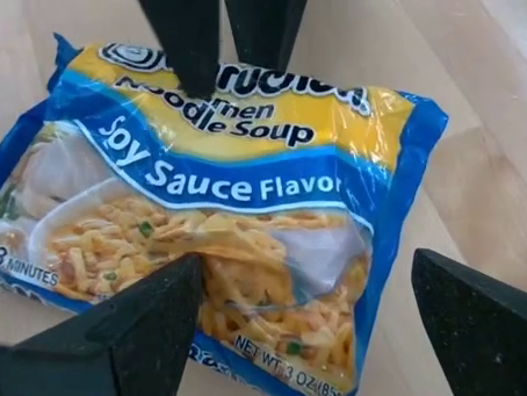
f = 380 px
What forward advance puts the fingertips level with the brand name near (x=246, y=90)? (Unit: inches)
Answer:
1.5 inches ahead.
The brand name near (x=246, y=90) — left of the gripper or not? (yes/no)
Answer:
Yes
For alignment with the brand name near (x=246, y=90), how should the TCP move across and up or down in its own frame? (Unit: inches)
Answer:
The gripper should go 0.7 inches to the left and 1.9 inches up.
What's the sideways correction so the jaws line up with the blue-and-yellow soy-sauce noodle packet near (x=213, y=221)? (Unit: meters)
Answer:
0.027 meters to the left, roughly.
